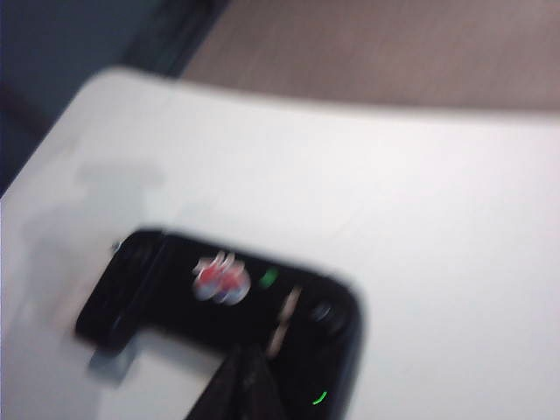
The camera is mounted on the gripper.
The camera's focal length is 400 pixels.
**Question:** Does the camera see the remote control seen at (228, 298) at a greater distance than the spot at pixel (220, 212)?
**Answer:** no

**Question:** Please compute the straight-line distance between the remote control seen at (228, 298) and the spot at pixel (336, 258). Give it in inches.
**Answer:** 3.4 inches

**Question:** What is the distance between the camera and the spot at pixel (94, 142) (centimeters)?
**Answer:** 47.2 centimeters

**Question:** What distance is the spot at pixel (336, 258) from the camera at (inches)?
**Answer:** 12.2 inches

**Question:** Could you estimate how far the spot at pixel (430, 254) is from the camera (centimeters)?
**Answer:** 28.7 centimeters

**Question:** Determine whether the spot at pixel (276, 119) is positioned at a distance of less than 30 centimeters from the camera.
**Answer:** no

